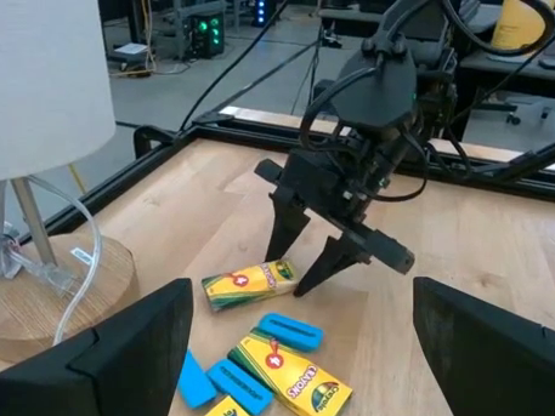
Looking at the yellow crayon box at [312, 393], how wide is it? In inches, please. 1.4 inches
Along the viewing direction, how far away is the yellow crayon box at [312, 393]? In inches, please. 11.6 inches
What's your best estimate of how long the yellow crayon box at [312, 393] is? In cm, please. 9.5 centimeters
